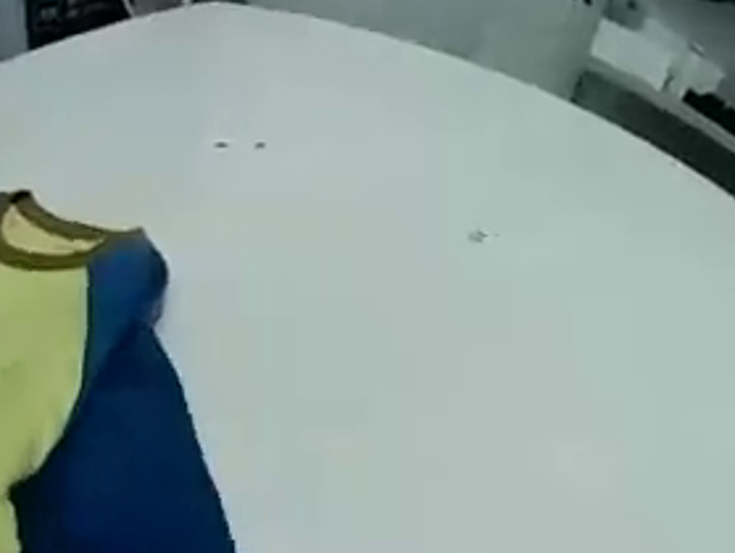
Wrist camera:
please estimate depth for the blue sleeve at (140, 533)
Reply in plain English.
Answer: About 17.5 cm from the camera.
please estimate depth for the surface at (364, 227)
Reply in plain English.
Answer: About 39.9 cm from the camera.
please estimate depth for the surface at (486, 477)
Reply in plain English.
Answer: About 25.2 cm from the camera.
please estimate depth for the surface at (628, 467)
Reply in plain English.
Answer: About 27.9 cm from the camera.
